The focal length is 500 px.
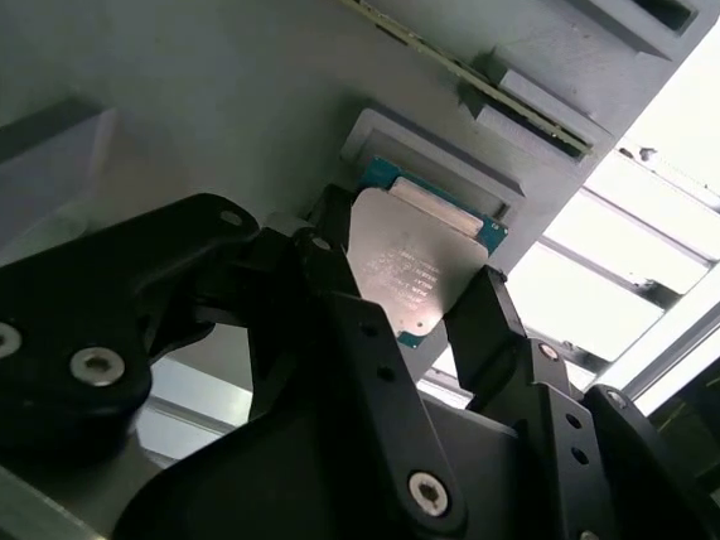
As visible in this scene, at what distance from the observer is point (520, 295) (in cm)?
19.3

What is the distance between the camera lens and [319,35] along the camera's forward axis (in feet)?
0.472

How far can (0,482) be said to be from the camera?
2.11 inches

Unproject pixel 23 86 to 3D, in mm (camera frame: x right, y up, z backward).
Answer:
(-104, 57, -157)

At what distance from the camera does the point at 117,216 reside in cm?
17.8

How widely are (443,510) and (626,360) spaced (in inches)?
7.07

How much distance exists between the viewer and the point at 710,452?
55.32 inches

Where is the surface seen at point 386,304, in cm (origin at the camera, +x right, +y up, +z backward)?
(0.8, -1.1, -15.2)

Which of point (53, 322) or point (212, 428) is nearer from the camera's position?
point (53, 322)

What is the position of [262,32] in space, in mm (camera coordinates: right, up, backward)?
(-28, 68, -144)

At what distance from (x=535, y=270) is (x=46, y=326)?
0.163 m

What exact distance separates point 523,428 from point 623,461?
0.075 feet

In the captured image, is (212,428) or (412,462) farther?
(212,428)

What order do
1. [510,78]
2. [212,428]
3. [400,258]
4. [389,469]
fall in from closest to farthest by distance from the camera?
[389,469]
[510,78]
[400,258]
[212,428]

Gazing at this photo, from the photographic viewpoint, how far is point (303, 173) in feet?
0.543

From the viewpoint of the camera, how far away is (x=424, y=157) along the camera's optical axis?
14.9 centimetres

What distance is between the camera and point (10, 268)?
7.0 cm

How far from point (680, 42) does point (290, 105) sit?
0.105 metres

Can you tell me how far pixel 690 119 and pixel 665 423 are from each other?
1482 millimetres

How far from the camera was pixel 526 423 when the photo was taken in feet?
0.305

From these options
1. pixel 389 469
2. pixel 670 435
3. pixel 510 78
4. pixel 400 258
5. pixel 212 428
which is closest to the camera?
pixel 389 469

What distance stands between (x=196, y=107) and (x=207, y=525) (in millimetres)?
133
